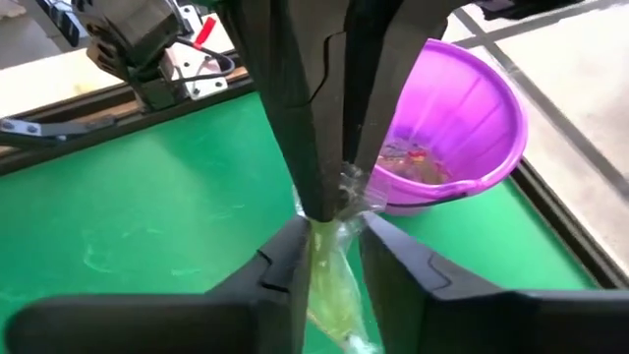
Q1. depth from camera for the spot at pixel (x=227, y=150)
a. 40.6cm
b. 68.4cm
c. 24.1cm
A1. a

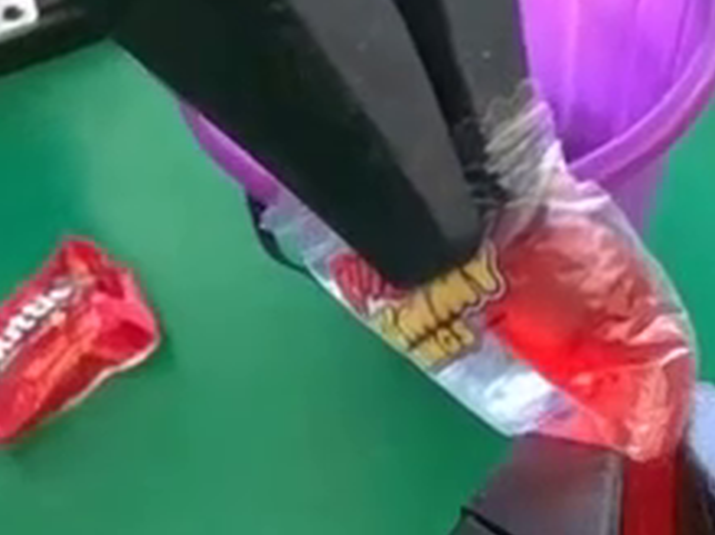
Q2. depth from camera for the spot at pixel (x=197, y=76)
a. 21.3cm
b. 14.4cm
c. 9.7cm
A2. c

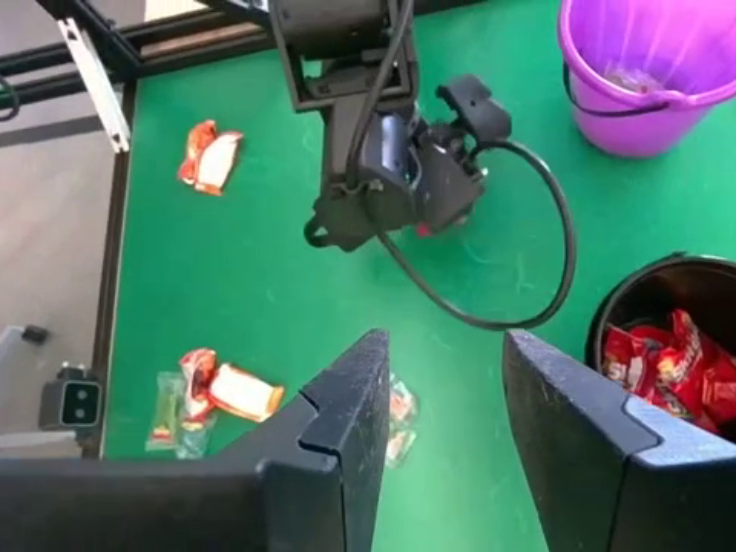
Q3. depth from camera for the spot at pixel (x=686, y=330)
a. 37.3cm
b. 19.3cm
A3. a

